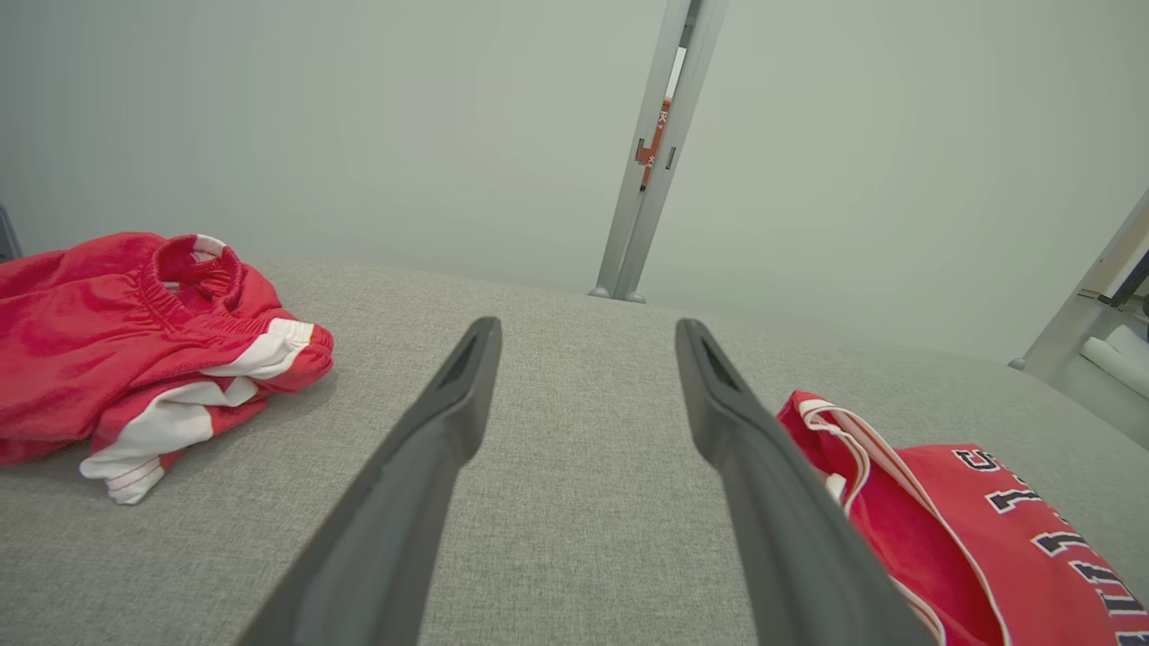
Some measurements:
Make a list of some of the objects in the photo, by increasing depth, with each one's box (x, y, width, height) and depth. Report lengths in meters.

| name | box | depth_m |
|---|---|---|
| red white garment | [0, 233, 333, 271] | 0.198 |
| red white garment | [777, 391, 372, 254] | 0.220 |

